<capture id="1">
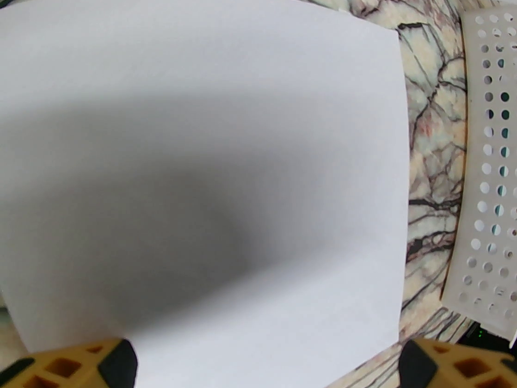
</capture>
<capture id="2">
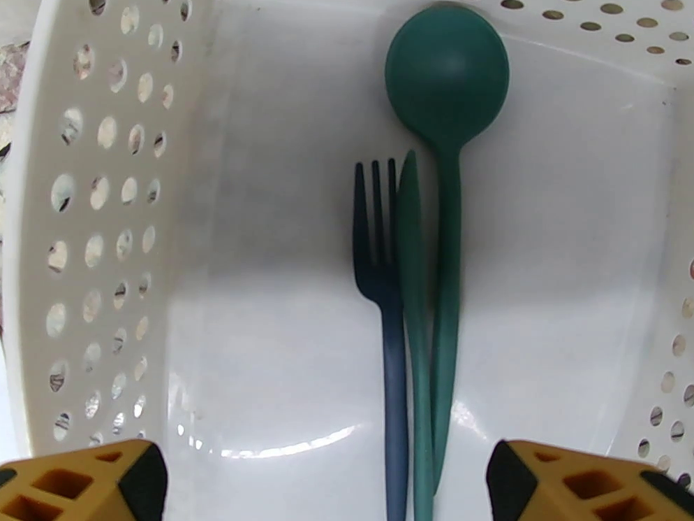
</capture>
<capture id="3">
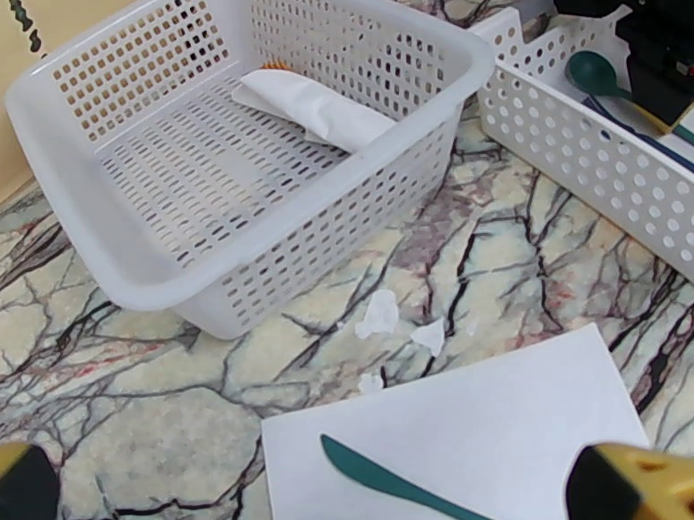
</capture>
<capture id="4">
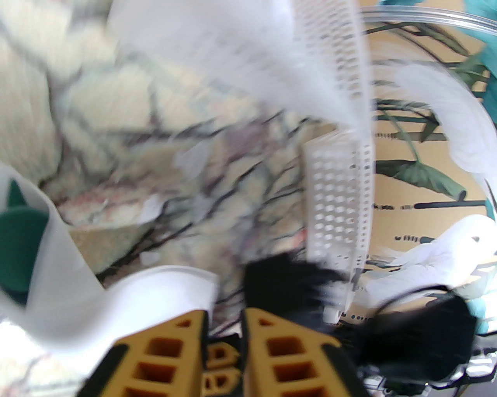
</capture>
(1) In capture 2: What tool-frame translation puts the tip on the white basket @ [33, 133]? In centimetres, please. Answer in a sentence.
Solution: The move is 6.3 centimeters left, 6.0 centimeters up and 2.0 centimeters forward.
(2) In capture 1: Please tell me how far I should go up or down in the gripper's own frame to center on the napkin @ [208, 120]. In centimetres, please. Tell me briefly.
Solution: Around 6.4 centimeters up, I think.
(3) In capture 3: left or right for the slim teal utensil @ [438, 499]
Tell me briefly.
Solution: Right, I think.
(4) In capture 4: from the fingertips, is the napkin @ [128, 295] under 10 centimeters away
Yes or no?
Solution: yes
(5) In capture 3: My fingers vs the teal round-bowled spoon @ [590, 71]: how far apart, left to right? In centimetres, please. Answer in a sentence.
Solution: I'd say 24.3 centimeters right.
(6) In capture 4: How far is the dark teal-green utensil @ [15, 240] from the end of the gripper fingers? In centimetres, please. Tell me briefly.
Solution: Close to 9.3 centimeters.
